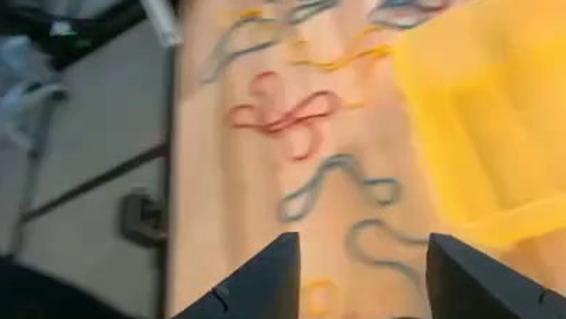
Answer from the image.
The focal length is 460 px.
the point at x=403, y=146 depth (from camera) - 40.1 centimetres
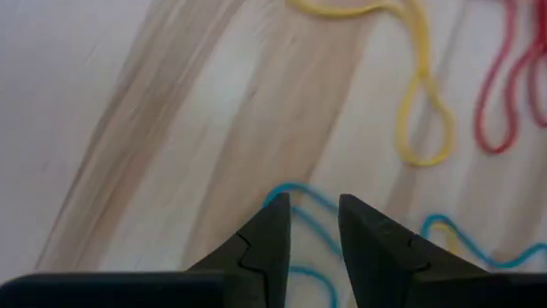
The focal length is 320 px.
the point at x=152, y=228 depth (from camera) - 12.2 centimetres
